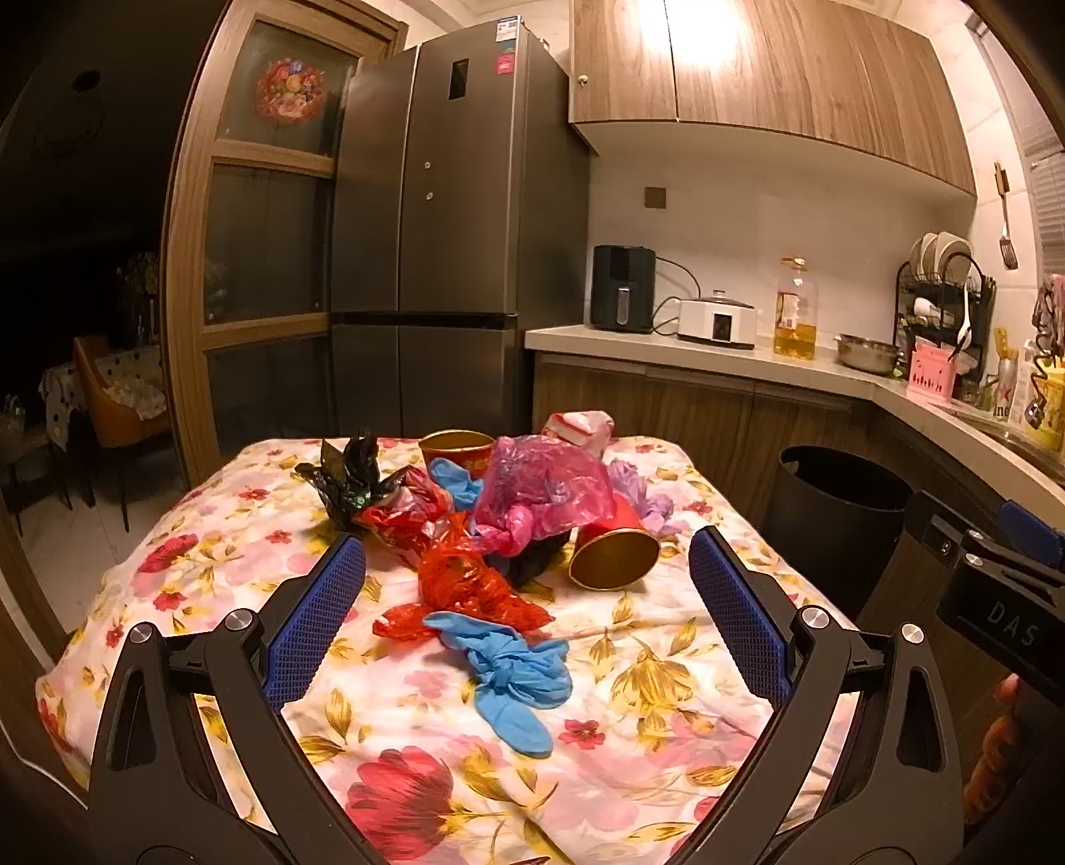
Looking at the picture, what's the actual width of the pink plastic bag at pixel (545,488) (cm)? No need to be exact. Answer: Maybe 11 centimeters.
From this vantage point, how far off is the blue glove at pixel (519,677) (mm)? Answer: Somewhere near 232 millimeters.
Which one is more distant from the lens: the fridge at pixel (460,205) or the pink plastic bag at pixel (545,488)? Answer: My answer is the fridge.
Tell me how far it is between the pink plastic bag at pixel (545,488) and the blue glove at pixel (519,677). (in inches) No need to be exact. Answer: Somewhere around 6 inches.
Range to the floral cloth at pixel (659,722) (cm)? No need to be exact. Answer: The depth is 21 centimeters.
